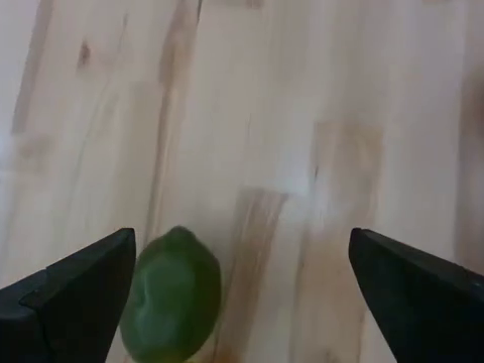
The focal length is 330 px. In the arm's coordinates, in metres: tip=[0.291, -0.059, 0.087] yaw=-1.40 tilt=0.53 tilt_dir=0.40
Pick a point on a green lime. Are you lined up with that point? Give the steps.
Green lime: pixel (173, 295)
Where the gripper would land: (252, 240)
Error right in the picture ≈ -0.039 m
Error up in the picture ≈ -0.028 m
Picture right, in the arm's axes = (cos(yaw), sin(yaw)) = (cos(-1.40), sin(-1.40)) = (0.170, -0.985)
Picture up, in the arm's axes = (-sin(yaw), cos(yaw)) = (0.985, 0.170)
Move = error right × picture right + error up × picture up = -0.039 × (0.170, -0.985) + (-0.028) × (0.985, 0.170) = (-0.034, 0.034) m
Goal = tip + move = (0.291, -0.059) + (-0.034, 0.034) = (0.257, -0.025) m
Distance to move = √((-0.034)² + 0.034²) = 0.048 m
Lined up (within 0.02 m)? 0.048 ≥ 0.02, so no
